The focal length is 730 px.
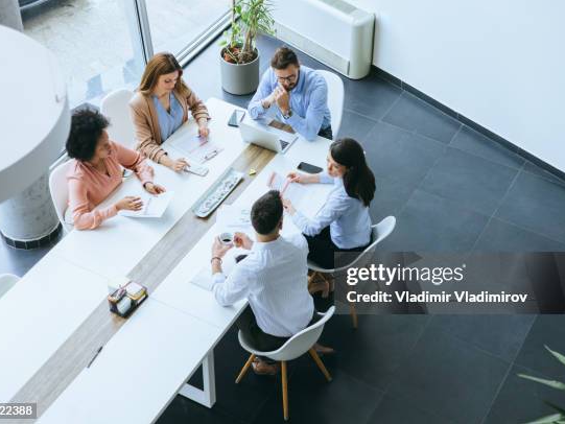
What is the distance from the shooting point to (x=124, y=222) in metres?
4.10

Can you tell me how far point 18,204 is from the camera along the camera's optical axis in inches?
190

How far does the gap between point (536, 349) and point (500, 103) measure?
2.14 meters

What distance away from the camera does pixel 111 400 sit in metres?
3.27

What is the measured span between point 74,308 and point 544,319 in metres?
2.94

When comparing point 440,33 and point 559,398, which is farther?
point 440,33

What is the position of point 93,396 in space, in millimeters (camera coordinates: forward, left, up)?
(3284, 853, -832)

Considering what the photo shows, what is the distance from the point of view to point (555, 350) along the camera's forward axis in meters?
4.51

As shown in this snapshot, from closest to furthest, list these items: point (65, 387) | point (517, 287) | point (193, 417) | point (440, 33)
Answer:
point (65, 387) < point (193, 417) < point (517, 287) < point (440, 33)

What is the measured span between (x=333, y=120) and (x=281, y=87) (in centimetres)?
47

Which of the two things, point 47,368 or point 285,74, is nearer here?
point 47,368

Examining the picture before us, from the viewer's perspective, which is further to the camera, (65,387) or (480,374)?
(480,374)

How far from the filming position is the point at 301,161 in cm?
452

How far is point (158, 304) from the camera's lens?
3702 mm

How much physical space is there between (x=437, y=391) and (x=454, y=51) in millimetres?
2878

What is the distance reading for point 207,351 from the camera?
11.5 feet

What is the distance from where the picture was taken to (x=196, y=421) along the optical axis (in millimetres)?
4110

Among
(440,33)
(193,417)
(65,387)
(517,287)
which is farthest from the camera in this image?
(440,33)

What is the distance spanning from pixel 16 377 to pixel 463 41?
4181 mm

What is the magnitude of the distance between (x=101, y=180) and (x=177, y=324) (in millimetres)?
1093

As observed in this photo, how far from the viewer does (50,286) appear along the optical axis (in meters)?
3.73

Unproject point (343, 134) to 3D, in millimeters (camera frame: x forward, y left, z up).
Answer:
(6028, -500, 643)

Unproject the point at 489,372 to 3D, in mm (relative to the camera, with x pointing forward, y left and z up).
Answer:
(4405, -1246, -966)
